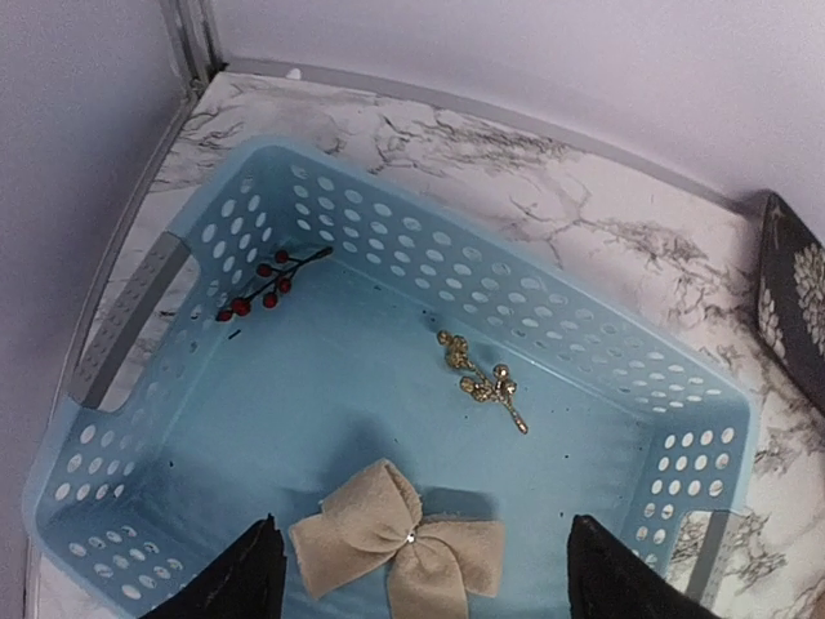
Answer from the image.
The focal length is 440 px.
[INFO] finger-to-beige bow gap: 0.112 m.
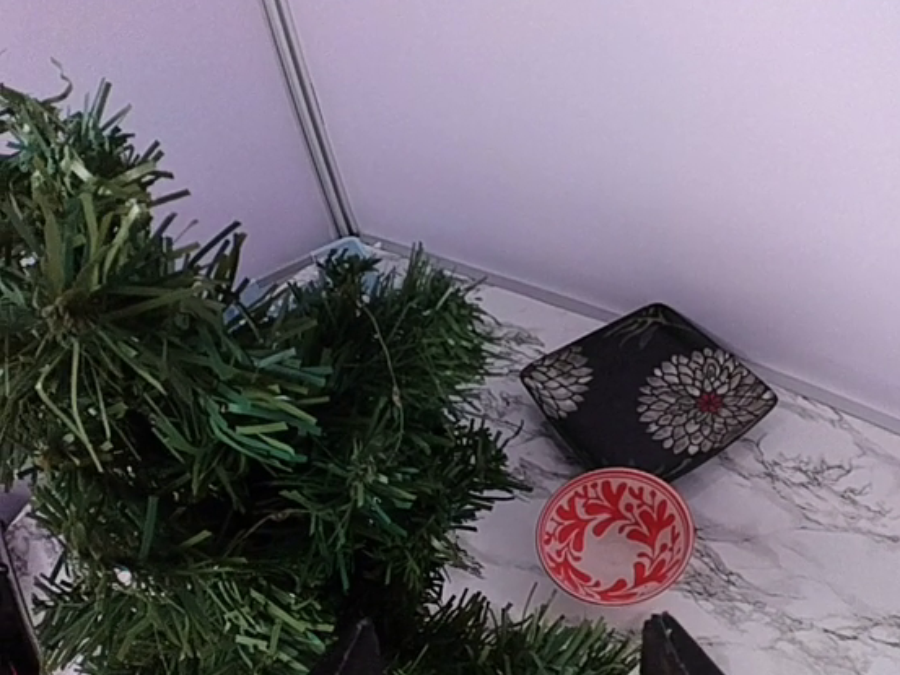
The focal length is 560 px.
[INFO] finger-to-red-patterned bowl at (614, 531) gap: 0.359 m.
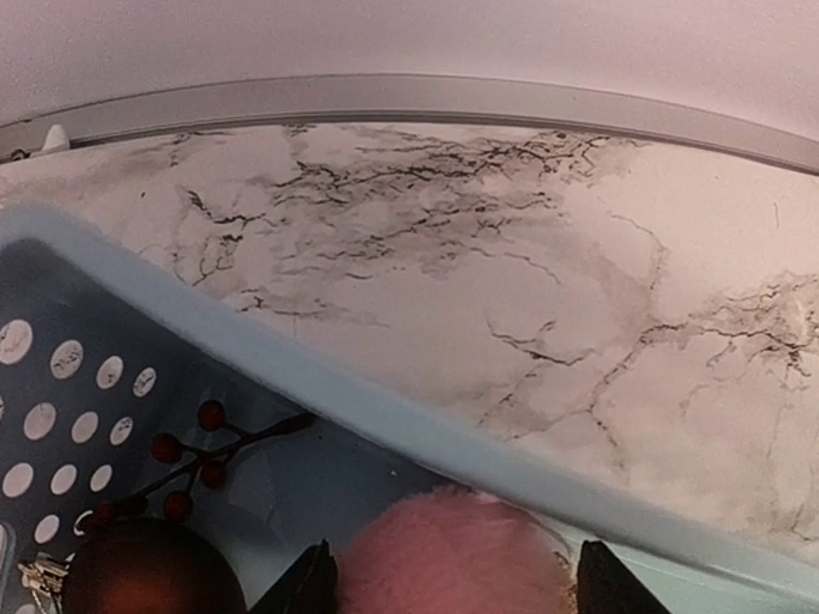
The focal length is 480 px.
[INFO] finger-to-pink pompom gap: 0.006 m.
